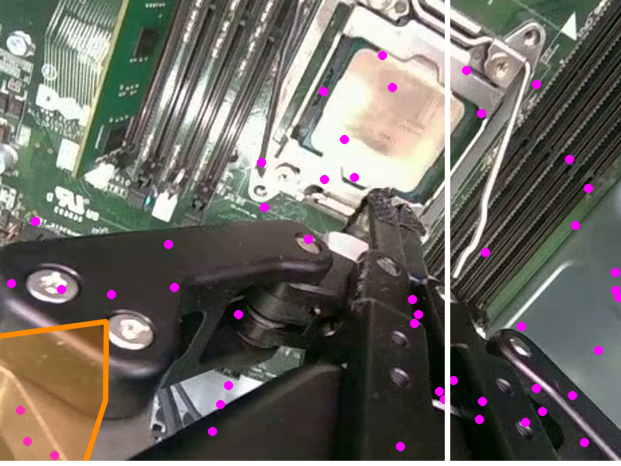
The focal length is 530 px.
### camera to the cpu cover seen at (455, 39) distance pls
~171 millimetres.

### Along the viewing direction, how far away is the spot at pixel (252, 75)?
~185 millimetres.

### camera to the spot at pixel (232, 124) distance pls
~194 millimetres.

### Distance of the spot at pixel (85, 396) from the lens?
~66 millimetres.

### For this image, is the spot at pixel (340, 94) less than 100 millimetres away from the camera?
Nope.

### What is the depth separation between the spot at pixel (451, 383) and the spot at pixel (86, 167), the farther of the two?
~80 millimetres.

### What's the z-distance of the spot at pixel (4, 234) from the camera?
~224 millimetres.

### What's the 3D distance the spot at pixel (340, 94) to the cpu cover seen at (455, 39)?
~41 millimetres.

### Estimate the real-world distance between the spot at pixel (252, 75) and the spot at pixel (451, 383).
~129 millimetres.

